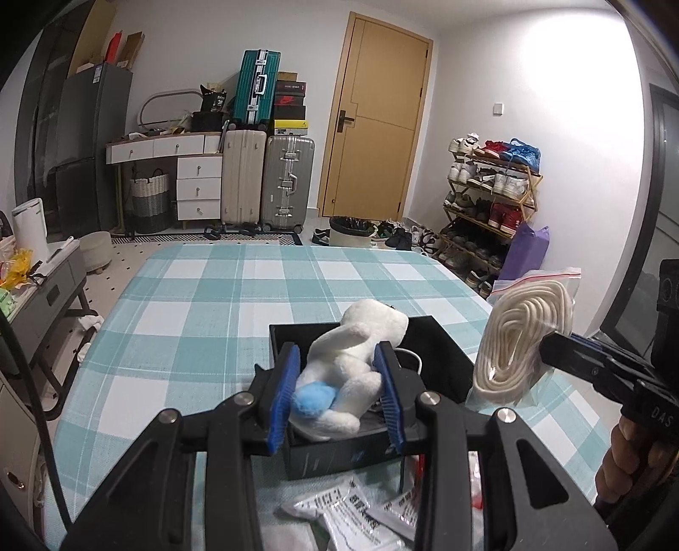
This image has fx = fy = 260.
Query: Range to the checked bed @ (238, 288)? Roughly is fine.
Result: 40 cm
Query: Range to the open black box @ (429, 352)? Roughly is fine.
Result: 27 cm
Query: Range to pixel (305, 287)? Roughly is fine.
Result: 44 cm
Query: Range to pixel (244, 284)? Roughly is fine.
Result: 41 cm
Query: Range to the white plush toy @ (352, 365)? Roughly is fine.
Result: 10 cm
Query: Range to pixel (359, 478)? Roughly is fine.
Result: 17 cm
